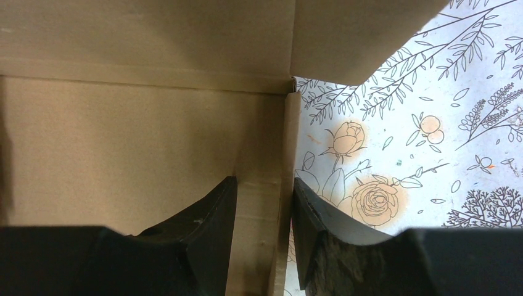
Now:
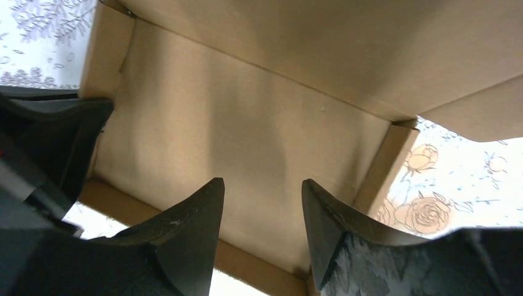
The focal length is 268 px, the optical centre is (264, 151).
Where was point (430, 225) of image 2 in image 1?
[381, 213]
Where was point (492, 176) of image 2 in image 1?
[429, 139]
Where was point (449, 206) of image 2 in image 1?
[394, 186]
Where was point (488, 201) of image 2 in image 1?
[434, 169]
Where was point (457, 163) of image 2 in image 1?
[387, 134]
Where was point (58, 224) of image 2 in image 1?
moved
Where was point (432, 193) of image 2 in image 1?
[372, 177]
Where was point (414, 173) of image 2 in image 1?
[344, 159]
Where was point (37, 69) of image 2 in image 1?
out of view
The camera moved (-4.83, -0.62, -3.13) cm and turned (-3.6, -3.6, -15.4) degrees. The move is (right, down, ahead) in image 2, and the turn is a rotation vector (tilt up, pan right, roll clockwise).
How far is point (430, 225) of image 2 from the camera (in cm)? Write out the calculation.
In image 1: (381, 213)
Lens distortion: small
Corrected for the turn = (381, 213) rotated by (3.6, 3.6, 15.4) degrees = (380, 228)
Parallax in x = 380 − 430 = -50 px
Pixels from centre = 380 − 264 = 116 px
Depth = (focal length × move right − pixels from centre × move ahead) / parallax = (268 × (-4.83) − 116 × (-3.13)) / (-50) = (-1294.44 − (-363.08)) / (-50) = -931.36 / (-50) = 18.6 cm
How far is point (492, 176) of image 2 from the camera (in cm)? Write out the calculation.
In image 1: (429, 139)
Lens distortion: small
Corrected for the turn = (429, 139) rotated by (3.6, 3.6, 15.4) degrees = (452, 170)
Parallax in x = 452 − 492 = -40 px
Pixels from centre = 452 − 264 = 188 px
Depth = (focal length × move right − pixels from centre × move ahead) / parallax = (268 × (-4.83) − 188 × (-3.13)) / (-40) = (-1294.44 − (-588.44)) / (-40) = -706 / (-40) = 17.6 cm
